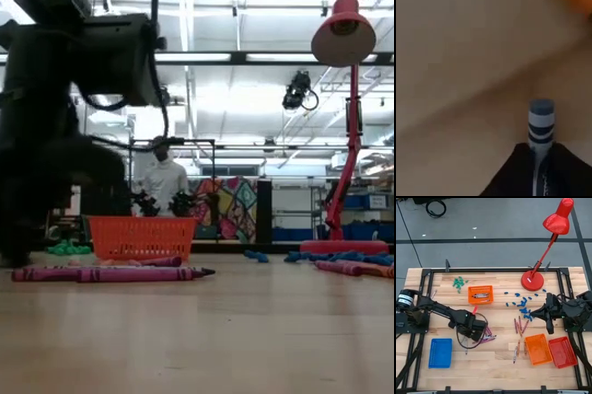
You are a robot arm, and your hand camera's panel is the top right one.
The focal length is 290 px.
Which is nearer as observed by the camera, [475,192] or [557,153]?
[557,153]

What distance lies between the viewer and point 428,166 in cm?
12.1

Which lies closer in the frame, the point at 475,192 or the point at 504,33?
the point at 504,33

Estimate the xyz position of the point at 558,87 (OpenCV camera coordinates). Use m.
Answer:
(0.023, -0.004, 0.102)

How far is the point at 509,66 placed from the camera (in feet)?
0.333

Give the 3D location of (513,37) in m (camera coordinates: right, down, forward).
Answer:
(0.007, -0.020, 0.098)

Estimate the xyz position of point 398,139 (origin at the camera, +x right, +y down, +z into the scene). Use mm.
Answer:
(-38, 17, 118)

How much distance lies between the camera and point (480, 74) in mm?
104

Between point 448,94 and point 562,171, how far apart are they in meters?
0.052

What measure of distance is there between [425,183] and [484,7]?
0.253ft

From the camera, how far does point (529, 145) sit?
0.322 feet

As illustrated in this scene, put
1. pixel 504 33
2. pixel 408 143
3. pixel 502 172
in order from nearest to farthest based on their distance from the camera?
pixel 502 172, pixel 504 33, pixel 408 143

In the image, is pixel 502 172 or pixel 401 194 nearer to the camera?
pixel 502 172

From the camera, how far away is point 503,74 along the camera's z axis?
103 mm

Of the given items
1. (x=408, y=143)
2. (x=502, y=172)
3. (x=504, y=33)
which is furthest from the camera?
(x=408, y=143)

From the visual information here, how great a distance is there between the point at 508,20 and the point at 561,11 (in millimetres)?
17

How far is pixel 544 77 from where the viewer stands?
101mm

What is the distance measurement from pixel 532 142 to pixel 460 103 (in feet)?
0.100

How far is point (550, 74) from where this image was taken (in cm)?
10.1

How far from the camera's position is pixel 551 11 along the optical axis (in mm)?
93

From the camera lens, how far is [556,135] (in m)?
0.109

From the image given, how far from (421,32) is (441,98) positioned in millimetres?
25
